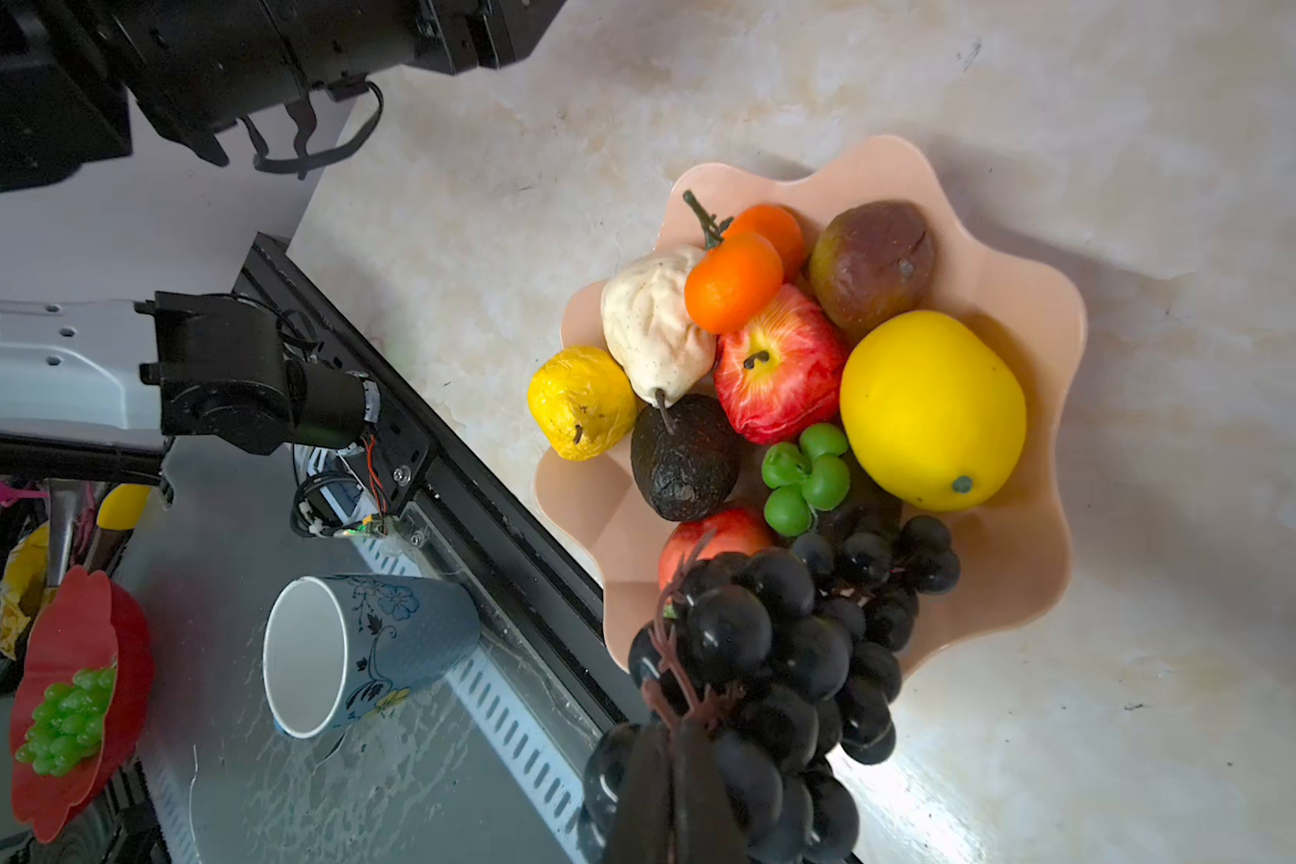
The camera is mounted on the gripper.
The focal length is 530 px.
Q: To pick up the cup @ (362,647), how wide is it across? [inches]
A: 2.8 in
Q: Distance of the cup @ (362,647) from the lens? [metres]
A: 0.287 m
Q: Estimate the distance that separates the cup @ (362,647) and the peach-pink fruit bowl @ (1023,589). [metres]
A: 0.314 m
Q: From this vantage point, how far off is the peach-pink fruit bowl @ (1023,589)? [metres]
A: 0.191 m
